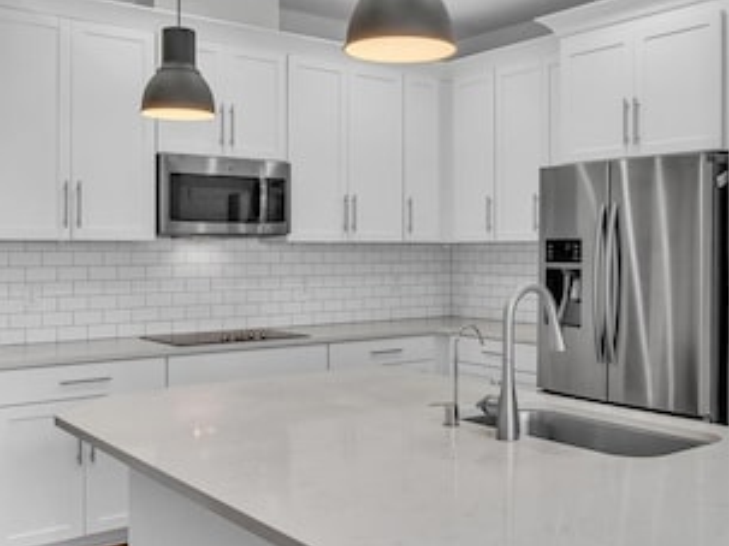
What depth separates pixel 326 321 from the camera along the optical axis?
5.40 meters

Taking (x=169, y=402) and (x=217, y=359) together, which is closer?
(x=169, y=402)

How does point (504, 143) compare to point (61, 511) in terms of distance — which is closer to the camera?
point (61, 511)

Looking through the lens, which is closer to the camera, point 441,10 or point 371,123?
point 441,10

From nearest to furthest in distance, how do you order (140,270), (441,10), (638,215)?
(441,10) < (638,215) < (140,270)

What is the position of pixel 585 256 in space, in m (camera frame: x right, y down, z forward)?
(1.04, -0.08, 3.99)

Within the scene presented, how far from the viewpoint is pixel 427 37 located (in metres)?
1.83

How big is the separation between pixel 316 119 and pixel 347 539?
366cm

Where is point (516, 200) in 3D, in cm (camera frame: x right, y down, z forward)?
(88, -42, 494)

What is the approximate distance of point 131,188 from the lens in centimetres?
425

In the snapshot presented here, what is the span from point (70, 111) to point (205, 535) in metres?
2.47

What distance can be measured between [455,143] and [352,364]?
1.60 metres

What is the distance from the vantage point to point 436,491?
175cm

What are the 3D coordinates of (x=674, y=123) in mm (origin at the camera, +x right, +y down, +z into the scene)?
(1388, -667, 3790)

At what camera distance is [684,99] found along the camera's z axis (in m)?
3.75

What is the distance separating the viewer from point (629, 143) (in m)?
4.01

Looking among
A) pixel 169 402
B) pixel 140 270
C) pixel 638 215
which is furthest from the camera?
pixel 140 270

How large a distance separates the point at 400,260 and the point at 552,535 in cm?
429

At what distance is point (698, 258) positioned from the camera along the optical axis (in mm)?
3508

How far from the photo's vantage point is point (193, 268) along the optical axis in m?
4.86

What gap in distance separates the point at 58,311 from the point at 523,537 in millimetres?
3456

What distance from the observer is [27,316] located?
4.32 m

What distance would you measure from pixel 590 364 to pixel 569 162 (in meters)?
1.04
